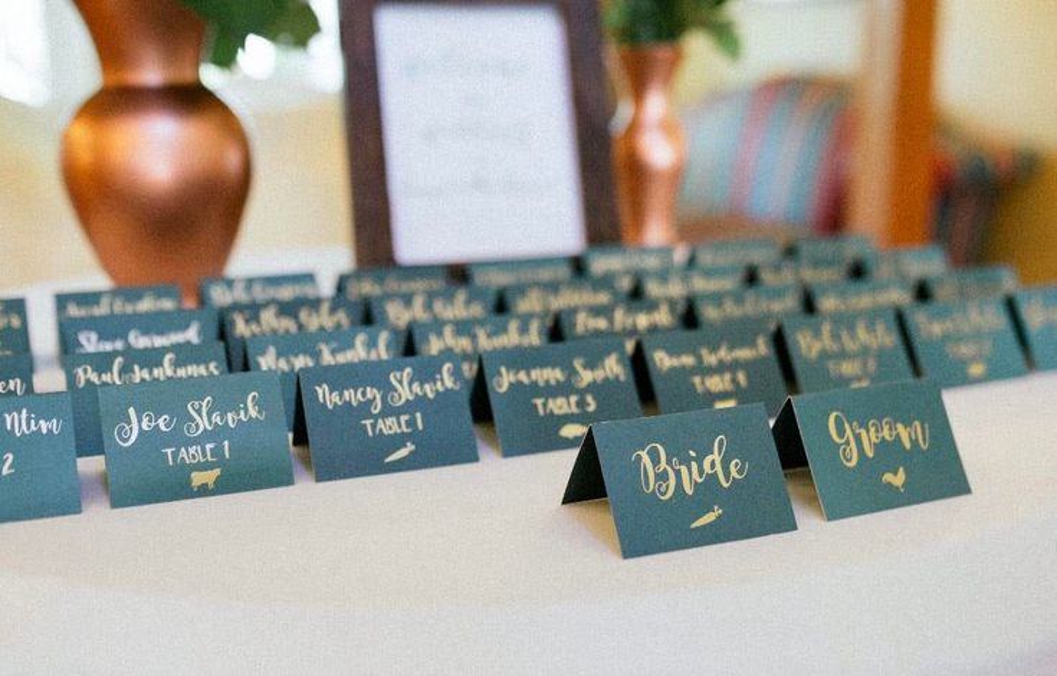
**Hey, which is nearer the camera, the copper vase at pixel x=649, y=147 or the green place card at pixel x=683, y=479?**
The green place card.

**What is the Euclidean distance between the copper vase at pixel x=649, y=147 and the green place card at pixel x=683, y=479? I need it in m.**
0.671 metres.

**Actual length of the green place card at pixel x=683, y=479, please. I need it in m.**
0.106 metres.

